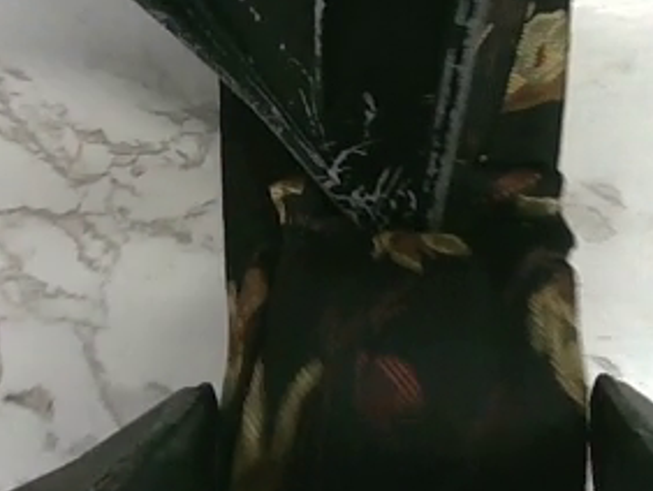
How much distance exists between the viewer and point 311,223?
17.5cm

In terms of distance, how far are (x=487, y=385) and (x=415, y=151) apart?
45 mm

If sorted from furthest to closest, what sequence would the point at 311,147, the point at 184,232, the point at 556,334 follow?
1. the point at 184,232
2. the point at 311,147
3. the point at 556,334

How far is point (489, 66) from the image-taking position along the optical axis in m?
0.16

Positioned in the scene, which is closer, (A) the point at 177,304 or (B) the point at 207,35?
(B) the point at 207,35

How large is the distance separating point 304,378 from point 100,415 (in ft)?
0.25

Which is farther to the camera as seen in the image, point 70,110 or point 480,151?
point 70,110

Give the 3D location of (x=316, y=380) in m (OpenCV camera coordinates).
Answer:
(-0.001, 0.021, 0.144)

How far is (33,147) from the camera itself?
0.663 ft

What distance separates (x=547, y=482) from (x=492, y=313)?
28 millimetres

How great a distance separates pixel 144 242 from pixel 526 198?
83 millimetres

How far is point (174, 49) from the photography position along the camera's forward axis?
0.646 feet

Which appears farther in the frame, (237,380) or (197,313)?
(197,313)

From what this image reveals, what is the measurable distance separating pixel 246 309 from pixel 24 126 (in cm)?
7.6

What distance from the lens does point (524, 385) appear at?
14.0 cm

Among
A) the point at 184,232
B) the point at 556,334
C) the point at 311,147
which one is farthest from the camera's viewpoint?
the point at 184,232

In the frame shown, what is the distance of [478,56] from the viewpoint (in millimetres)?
153

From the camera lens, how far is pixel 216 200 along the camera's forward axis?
198mm

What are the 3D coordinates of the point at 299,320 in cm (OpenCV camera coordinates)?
(-0.4, 1.2, 14.9)

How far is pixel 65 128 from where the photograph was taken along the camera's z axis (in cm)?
20.1

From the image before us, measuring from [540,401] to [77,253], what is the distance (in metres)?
0.11

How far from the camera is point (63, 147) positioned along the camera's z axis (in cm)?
20.1

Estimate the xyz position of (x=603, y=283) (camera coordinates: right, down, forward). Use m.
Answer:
(0.059, 0.008, 0.188)
